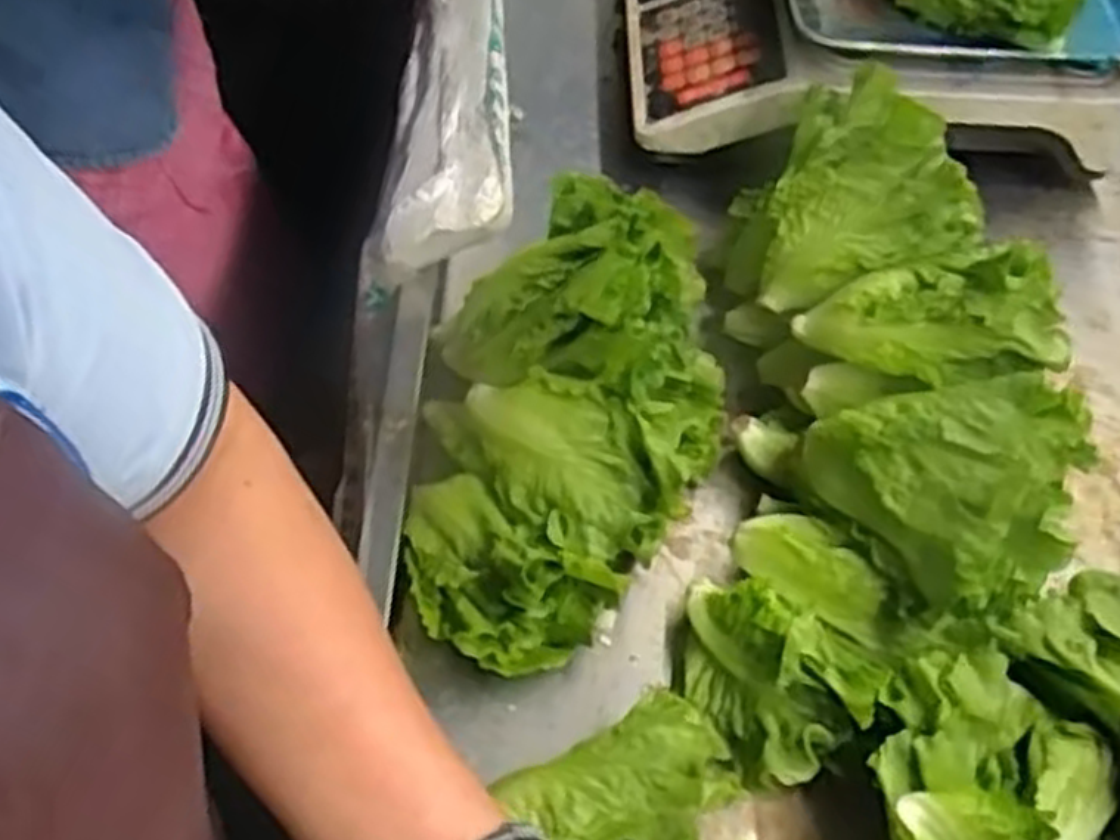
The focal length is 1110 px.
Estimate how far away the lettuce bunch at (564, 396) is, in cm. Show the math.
Edges: (693, 226), (423, 628)
True size ≈ 24.1 cm
Size in the image = √((693 − 423)² + (628 − 226)²) = 484 px
Distance from the camera = focal length × true size ÷ size in the image = 1110 × 24.1 ÷ 484 = 55.3 cm
